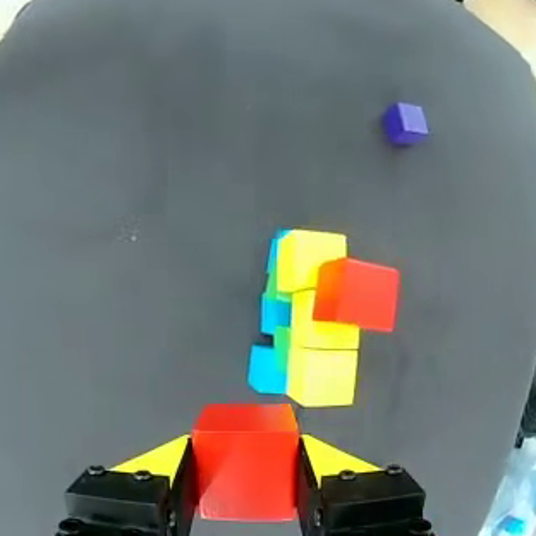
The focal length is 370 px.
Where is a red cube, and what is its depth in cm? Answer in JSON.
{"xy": [356, 291], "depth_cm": 15.9}
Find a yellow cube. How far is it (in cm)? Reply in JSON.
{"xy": [303, 248], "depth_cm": 18.3}
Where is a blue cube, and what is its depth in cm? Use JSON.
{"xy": [265, 373], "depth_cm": 24.5}
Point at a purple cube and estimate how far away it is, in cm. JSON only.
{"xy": [406, 122], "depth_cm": 27.4}
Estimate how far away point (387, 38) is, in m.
0.30
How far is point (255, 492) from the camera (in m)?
0.10
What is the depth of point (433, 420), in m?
0.30
